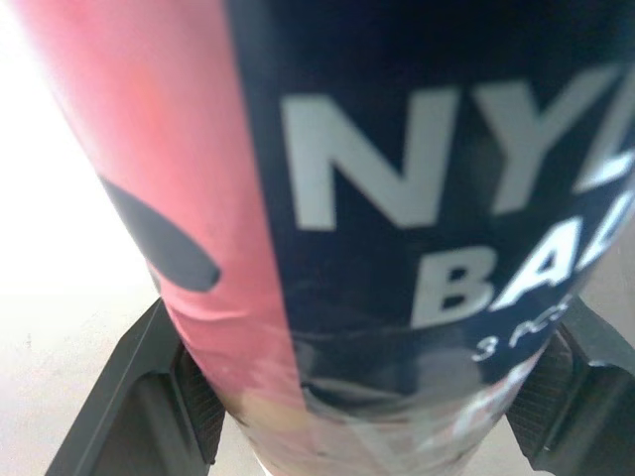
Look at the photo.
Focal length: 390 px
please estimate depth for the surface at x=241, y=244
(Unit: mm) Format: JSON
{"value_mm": 49}
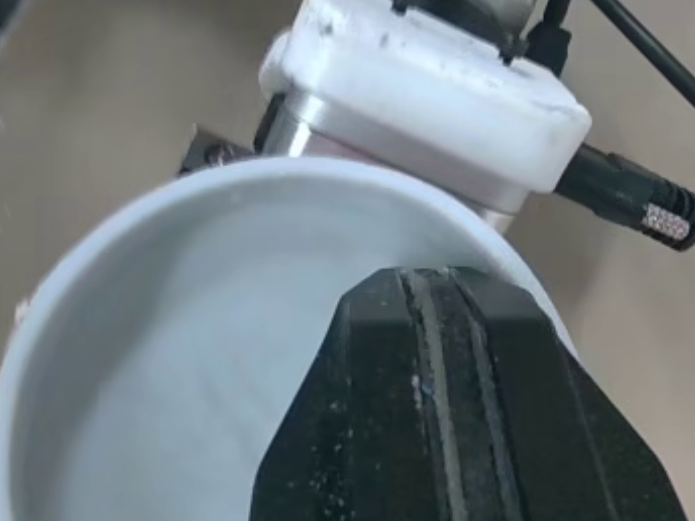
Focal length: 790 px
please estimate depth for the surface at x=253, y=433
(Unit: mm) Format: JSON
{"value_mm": 101}
